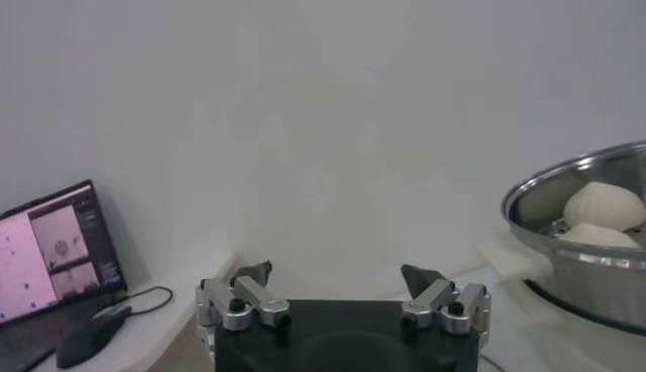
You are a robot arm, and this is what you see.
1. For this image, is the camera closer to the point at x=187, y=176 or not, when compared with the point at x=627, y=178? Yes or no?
no
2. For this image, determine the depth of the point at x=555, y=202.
446 mm
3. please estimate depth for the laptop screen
737 mm
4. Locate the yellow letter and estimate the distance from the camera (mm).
not in view
